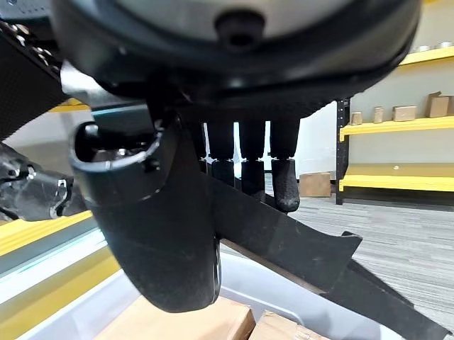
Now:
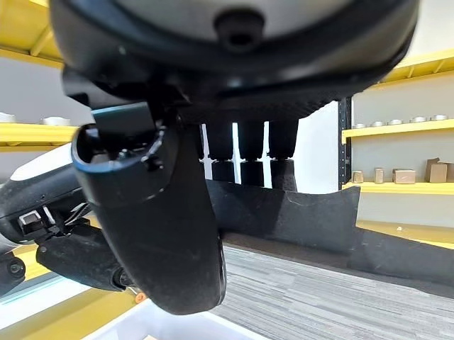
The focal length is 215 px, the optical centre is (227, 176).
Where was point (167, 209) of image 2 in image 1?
on the gripper
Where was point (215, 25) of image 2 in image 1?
on the gripper
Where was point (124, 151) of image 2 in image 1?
on the gripper
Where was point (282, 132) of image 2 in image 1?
on the gripper
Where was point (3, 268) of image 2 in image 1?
out of view
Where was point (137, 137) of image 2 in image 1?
on the gripper
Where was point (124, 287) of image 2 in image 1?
hidden
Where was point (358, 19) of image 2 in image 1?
on the gripper
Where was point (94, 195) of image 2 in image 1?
on the gripper
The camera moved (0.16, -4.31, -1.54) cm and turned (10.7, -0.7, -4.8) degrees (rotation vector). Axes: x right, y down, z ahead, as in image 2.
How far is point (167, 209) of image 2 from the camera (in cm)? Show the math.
Match in image 1: it moves with the camera, so can't triangulate
Estimated depth ≈ 6.8 cm
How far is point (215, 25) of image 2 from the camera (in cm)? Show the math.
Match in image 1: it moves with the camera, so can't triangulate
Estimated depth ≈ 4.7 cm
